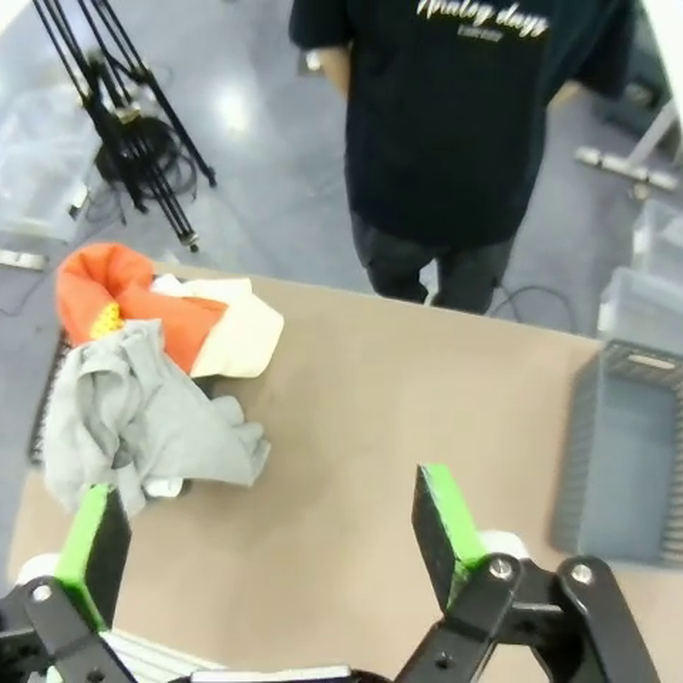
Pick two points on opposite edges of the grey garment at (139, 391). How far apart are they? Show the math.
True size ≈ 18.5 cm
Edge pixels: (124, 327), (160, 478)
Size in pixels = √((160 - 124)² + (478 - 327)²) = 155 px
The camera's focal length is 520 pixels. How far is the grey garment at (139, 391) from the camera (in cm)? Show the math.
Distance from the camera = focal length · true size / size in pixels = 520 · 18.5 / 155 = 62.1 cm
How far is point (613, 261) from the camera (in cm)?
167.9
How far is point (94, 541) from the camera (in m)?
0.117
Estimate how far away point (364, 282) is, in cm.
174.2
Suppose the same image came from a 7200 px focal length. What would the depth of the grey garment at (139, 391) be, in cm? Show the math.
Distance from the camera = focal length · true size / size in pixels = 7200 · 18.5 / 155 = 859.4 cm
